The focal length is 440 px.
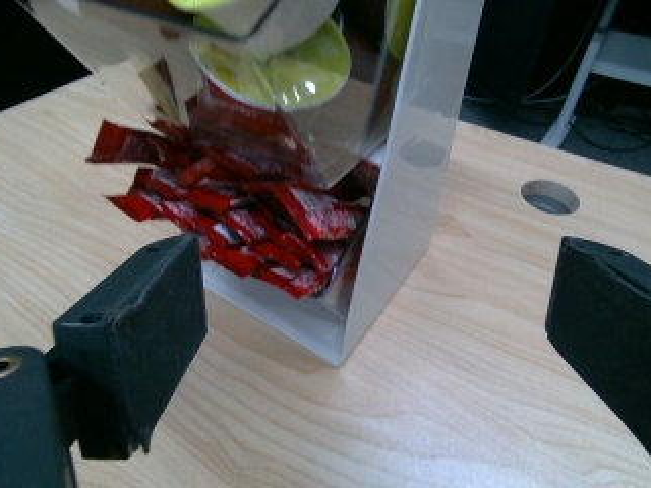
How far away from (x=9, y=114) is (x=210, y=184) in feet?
1.338

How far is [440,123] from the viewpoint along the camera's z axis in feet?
0.793

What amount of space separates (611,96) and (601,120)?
0.180 metres

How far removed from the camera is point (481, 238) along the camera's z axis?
34.8 centimetres

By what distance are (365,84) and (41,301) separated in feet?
0.882

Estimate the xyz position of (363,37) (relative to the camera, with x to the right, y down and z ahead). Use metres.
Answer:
(0.014, -0.075, 0.160)

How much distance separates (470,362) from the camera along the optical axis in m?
0.268

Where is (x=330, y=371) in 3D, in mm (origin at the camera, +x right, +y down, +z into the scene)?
(3, 76, 265)

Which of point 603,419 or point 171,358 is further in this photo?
point 603,419

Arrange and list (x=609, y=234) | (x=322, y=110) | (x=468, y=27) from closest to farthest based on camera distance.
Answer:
1. (x=322, y=110)
2. (x=468, y=27)
3. (x=609, y=234)

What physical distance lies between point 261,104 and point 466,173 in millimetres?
311

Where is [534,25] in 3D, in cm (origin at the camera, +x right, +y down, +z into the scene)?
(65.8, -69.0, 136.7)

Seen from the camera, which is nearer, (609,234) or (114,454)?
(114,454)

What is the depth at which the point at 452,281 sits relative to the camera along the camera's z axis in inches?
12.41

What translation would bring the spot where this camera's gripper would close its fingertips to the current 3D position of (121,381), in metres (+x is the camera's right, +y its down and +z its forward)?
(-0.043, 0.012, -0.044)

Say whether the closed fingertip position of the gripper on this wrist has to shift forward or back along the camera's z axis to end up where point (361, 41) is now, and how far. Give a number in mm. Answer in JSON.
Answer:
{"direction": "forward", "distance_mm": 48}

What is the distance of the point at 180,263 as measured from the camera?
0.089 meters

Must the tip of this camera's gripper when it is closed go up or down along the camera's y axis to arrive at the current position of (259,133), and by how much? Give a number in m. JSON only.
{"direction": "up", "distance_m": 0.049}

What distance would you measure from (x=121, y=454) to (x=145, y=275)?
0.096 ft

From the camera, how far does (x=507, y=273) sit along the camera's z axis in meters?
0.321

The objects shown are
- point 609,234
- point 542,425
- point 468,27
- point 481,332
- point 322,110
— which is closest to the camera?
point 322,110

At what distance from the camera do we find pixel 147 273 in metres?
0.080

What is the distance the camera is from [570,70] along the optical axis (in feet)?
5.562

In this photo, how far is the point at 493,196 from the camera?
387 millimetres

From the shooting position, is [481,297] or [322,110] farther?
[481,297]

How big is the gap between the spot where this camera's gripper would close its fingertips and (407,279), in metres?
0.210

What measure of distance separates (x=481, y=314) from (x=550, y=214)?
0.444ft
